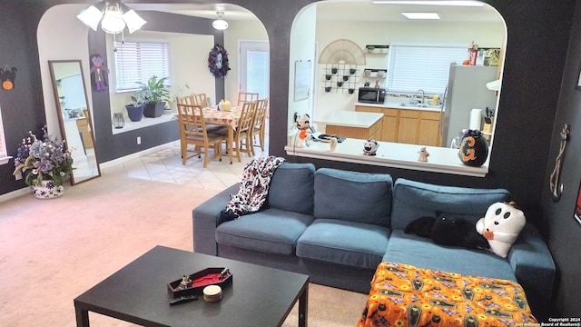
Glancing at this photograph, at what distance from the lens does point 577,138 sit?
2518 millimetres

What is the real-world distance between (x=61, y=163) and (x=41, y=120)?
62 centimetres

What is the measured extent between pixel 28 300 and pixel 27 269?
1.58 ft

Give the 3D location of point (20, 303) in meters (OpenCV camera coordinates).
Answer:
(-1.76, 0.91, 2.83)

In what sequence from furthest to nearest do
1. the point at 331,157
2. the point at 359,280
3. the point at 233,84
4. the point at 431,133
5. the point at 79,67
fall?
the point at 233,84, the point at 431,133, the point at 79,67, the point at 331,157, the point at 359,280

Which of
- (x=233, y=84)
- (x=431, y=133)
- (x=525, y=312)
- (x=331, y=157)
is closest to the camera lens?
(x=525, y=312)

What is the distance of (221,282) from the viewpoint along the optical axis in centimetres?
225

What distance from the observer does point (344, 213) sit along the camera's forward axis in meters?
3.31

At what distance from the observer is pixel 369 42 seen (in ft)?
25.5

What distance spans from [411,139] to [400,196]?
4.39 meters

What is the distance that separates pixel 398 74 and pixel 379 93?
51 cm

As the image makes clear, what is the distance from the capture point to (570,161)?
2.59 metres

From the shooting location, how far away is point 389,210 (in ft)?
10.7

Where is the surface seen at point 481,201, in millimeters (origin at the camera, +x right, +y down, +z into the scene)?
(1334, 263, 3037)

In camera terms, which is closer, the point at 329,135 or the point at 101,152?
the point at 329,135

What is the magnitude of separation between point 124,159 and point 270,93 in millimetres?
3425

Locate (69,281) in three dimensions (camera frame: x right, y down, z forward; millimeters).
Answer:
(-1586, 844, 3123)

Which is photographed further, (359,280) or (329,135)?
(329,135)

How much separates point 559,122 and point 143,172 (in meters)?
4.91

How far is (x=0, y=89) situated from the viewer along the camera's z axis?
453 centimetres

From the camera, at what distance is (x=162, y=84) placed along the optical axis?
7.53m

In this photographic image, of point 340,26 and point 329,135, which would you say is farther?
point 340,26

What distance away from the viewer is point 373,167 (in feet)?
12.2
